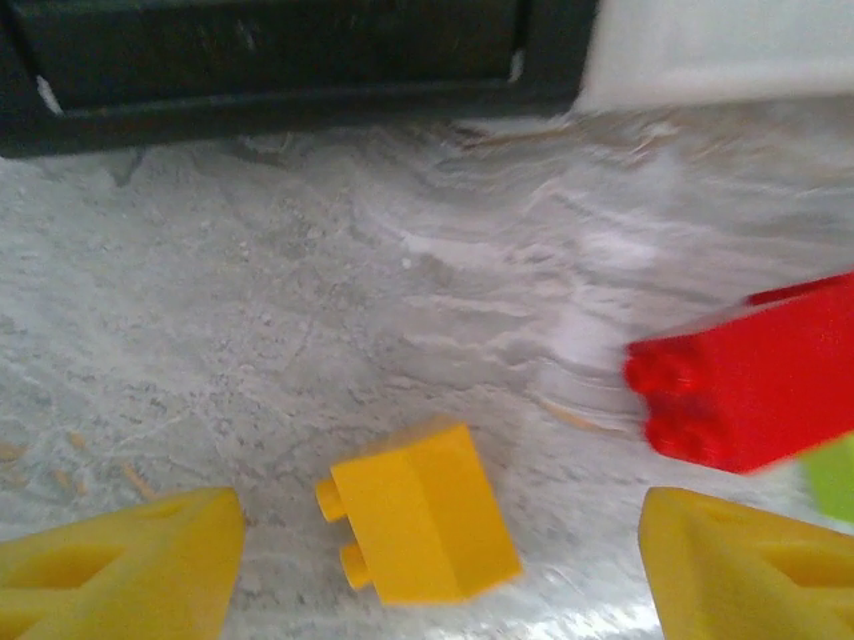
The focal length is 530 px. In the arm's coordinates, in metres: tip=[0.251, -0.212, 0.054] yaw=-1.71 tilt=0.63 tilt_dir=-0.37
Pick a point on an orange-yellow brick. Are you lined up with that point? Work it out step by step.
Orange-yellow brick: at (420, 514)
Going straight down, the gripper lands at: (433, 508)
Error right in the image ≈ -0.003 m
Error up in the image ≈ -0.001 m
Image right, in the arm's axes = (cos(yaw), sin(yaw)) = (cos(-1.71), sin(-1.71)) = (-0.139, -0.990)
Image up, in the arm's axes = (-sin(yaw), cos(yaw)) = (0.990, -0.139)
Move = error right × image right + error up × image up = -0.003 × (-0.139, -0.990) + (-0.001) × (0.990, -0.139) = (-0.001, 0.003) m
Target = tip + move = (0.251, -0.212) + (-0.001, 0.003) = (0.250, -0.209) m
Distance to move = √((-0.001)² + 0.003²) = 0.003 m
Lined up (within 0.02 m)? 0.003 < 0.02, so yes
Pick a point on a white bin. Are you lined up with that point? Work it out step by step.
White bin: at (721, 47)
Going straight down, the gripper lands at: (433, 508)
Error right in the image ≈ 0.062 m
Error up in the image ≈ 0.097 m
Image right, in the arm's axes = (cos(yaw), sin(yaw)) = (cos(-1.71), sin(-1.71)) = (-0.139, -0.990)
Image up, in the arm's axes = (-sin(yaw), cos(yaw)) = (0.990, -0.139)
Move = error right × image right + error up × image up = 0.062 × (-0.139, -0.990) + 0.097 × (0.990, -0.139) = (0.087, -0.075) m
Target = tip + move = (0.251, -0.212) + (0.087, -0.075) = (0.338, -0.287) m
Distance to move = √(0.087² + (-0.075)²) = 0.115 m
Lined up (within 0.02 m)? 0.115 ≥ 0.02, so no
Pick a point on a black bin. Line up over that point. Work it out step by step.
Black bin: at (267, 54)
Going straight down, the gripper lands at: (433, 508)
Error right in the image ≈ -0.033 m
Error up in the image ≈ 0.085 m
Image right, in the arm's axes = (cos(yaw), sin(yaw)) = (cos(-1.71), sin(-1.71)) = (-0.139, -0.990)
Image up, in the arm's axes = (-sin(yaw), cos(yaw)) = (0.990, -0.139)
Move = error right × image right + error up × image up = -0.033 × (-0.139, -0.990) + 0.085 × (0.990, -0.139) = (0.089, 0.021) m
Target = tip + move = (0.251, -0.212) + (0.089, 0.021) = (0.340, -0.191) m
Distance to move = √(0.089² + 0.021²) = 0.091 m
Already lined up (within 0.02 m)? 0.091 ≥ 0.02, so no
